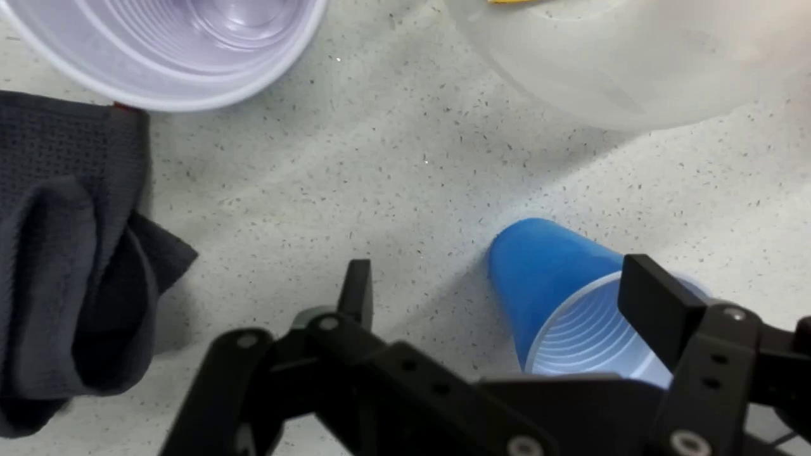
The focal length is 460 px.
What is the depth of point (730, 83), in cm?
23.8
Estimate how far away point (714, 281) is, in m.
0.33
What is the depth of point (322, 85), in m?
0.25
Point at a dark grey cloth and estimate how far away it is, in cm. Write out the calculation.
Position in the image: (91, 261)
Opposite edges: (98, 106), (98, 394)
Size in the image = 394 − 106 = 288 px
True size ≈ 14.7 cm
Distance = focal length × true size / size in the image = 460 × 14.7 / 288 = 23.5 cm
